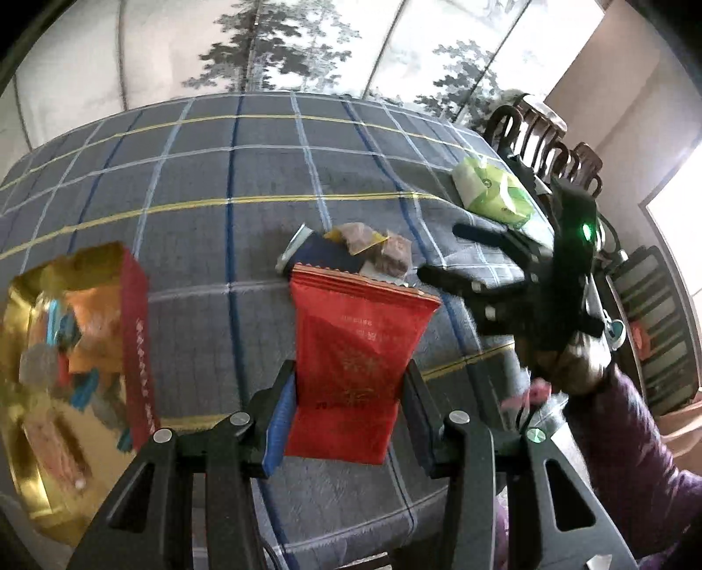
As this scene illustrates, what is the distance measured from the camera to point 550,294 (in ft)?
0.530

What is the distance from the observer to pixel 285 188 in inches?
11.49

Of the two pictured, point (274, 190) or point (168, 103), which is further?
point (168, 103)

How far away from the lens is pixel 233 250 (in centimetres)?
23.7

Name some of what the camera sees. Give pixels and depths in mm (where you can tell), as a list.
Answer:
- red toffee box (70,351)
- red snack packet (356,364): 98 mm
- green tissue pack (492,193): 349 mm
- plaid tablecloth (246,246): 243 mm

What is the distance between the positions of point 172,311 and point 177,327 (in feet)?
0.052

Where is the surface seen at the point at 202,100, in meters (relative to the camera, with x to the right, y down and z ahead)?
(-0.284, -0.380, 0.356)

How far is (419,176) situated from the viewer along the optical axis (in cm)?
38.4

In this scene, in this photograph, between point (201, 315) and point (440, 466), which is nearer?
point (440, 466)

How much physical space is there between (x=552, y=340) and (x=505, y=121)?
56.82 inches

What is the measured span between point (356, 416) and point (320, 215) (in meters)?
0.234

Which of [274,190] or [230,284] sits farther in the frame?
[274,190]

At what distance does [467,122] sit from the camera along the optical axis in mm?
1092

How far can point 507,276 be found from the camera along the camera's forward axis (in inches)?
13.23

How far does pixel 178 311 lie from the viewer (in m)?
0.196

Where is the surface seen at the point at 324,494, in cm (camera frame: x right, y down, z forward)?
(-1.9, 14.6, 16.2)

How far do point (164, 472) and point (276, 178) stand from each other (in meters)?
0.317

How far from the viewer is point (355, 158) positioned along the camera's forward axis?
35.8 cm
